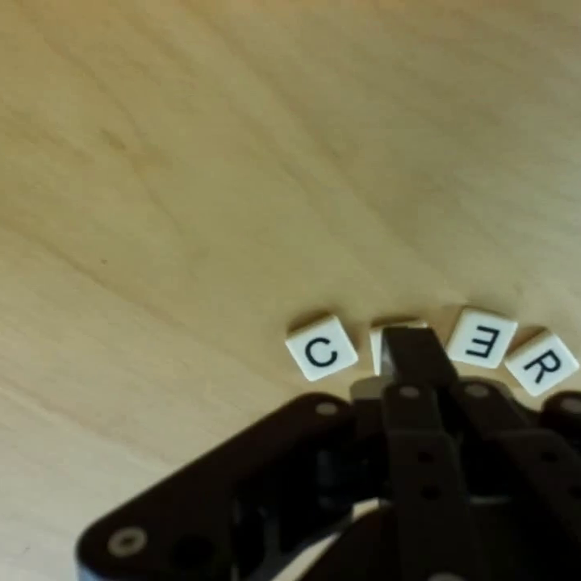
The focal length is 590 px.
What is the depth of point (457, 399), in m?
0.13
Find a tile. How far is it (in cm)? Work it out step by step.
Position in the image: (321, 348)
Endpoints: (296, 361), (347, 336)
Size in the image = √((347 - 296)² + (361 - 336)²) = 57 px
Physical size ≈ 1.9 cm
Depth = focal length × physical size / size in the image = 590 × 1.9 / 57 = 19.7 cm
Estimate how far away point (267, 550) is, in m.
0.10
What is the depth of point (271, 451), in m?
0.11
